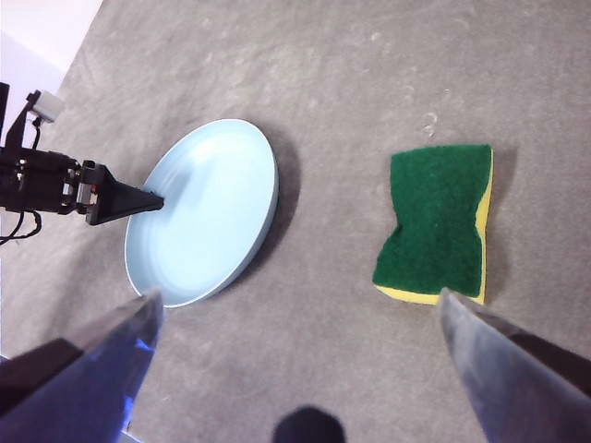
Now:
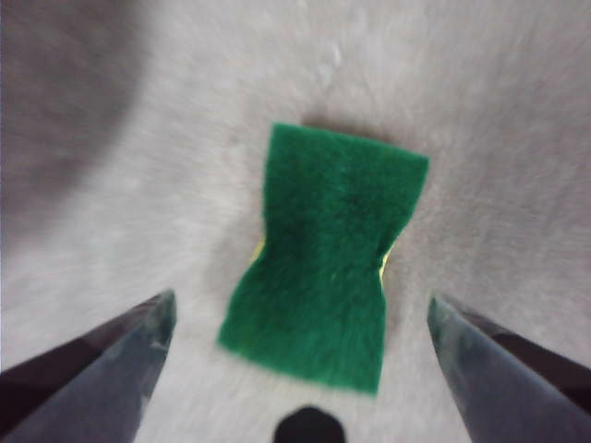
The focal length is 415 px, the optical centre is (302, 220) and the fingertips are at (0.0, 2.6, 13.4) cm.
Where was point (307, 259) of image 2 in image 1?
[419, 222]
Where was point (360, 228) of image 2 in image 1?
[450, 196]
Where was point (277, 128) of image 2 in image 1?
[392, 157]
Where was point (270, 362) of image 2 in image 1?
[405, 286]
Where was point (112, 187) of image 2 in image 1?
[314, 225]
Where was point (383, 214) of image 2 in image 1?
[465, 184]
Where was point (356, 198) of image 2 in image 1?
[444, 179]
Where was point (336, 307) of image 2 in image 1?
[441, 244]
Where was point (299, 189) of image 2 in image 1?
[408, 184]
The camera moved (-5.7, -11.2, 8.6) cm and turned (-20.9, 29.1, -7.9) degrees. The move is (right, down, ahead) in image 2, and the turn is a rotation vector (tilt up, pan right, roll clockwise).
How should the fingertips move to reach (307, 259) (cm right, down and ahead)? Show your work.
Match in image 1: (419, 222)
Lens distortion: small
Corrected for the turn = (419, 222) rotated by (20.9, -29.1, 7.9) degrees = (212, 64)
Disparity in y = 64 - 259 = -195 px
Pixels from centre = 64 - 220 = -156 px
Depth = (focal length * move down - pixels from centre * move ahead) / disparity = (415 * (-11.2) - (-156) * 8.6) / (-195) = (-4648 - (-1341.6)) / (-195) = -3306.4 / (-195) = 17.0 cm
Right of the camera = (x - centre x) * depth / focal length = (307 - 302) * 17.0 / 415 = 0.2 cm
Down from the camera = (y - centre y) * depth / focal length = (259 - 220) * 17.0 / 415 = 1.6 cm
From the fingertips = (right, down, depth) - fingertips = (0.2, 1.6, 17.0) - (0.0, 2.6, 13.4) = (0.2, -1.0, 3.6) cm
Between the fingers? no
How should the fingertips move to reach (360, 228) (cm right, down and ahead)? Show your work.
Match in image 1: (450, 196)
Lens distortion: small
Corrected for the turn = (450, 196) rotated by (20.9, -29.1, 7.9) degrees = (247, 43)
Disparity in y = 43 - 228 = -185 px
Pixels from centre = 43 - 220 = -177 px
Depth = (focal length * move down - pixels from centre * move ahead) / disparity = (415 * (-11.2) - (-177) * 8.6) / (-185) = (-4648 - (-1522.2)) / (-185) = -3125.8 / (-185) = 16.9 cm
Right of the camera = (x - centre x) * depth / focal length = (360 - 302) * 16.9 / 415 = 2.4 cm
Down from the camera = (y - centre y) * depth / focal length = (228 - 220) * 16.9 / 415 = 0.3 cm
From the fingertips = (right, down, depth) - fingertips = (2.4, 0.3, 16.9) - (0.0, 2.6, 13.4) = (2.4, -2.3, 3.5) cm
Between the fingers? no
